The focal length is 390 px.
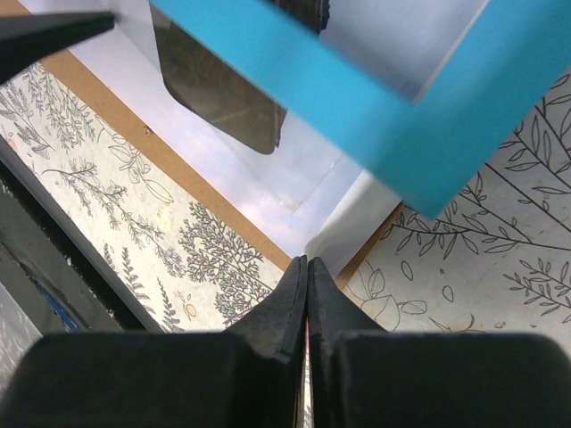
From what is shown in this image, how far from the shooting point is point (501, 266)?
115 mm

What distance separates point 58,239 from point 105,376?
0.292 metres

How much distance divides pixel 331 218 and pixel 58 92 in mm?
177

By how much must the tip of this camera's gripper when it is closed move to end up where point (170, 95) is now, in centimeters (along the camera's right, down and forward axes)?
(-5.7, -7.0, 1.6)

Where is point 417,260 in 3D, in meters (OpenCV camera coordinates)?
(0.046, 0.016, 0.130)

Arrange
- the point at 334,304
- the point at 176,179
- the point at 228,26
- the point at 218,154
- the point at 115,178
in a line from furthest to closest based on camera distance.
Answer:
the point at 115,178, the point at 176,179, the point at 218,154, the point at 228,26, the point at 334,304

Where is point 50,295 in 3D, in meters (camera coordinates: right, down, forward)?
(-0.187, 0.065, 0.317)

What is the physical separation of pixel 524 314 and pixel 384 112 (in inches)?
3.06

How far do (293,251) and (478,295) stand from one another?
71 millimetres

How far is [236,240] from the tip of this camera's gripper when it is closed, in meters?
0.043

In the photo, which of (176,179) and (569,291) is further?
(176,179)

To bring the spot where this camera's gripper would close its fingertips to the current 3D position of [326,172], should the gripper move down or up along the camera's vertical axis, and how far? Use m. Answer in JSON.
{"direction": "up", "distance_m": 0.035}

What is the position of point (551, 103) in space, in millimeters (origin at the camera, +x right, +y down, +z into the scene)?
(69, -29, 95)

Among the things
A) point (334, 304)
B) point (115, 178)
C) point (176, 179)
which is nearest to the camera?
point (334, 304)

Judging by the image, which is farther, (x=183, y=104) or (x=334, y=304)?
(x=183, y=104)

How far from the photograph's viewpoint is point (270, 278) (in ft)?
0.568

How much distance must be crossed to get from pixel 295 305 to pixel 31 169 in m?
0.250

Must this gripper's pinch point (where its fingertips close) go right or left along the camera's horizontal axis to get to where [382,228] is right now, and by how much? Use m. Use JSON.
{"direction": "right", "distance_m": 0.025}

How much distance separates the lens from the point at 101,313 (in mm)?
281

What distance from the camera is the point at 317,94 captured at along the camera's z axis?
4.18 inches

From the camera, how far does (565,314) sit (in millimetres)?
108

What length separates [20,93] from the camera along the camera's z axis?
0.797ft

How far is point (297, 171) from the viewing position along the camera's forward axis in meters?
0.143

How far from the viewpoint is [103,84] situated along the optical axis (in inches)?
7.46

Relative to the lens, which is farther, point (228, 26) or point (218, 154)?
point (218, 154)

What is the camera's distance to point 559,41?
0.264 feet

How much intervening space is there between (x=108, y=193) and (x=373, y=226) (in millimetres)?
161
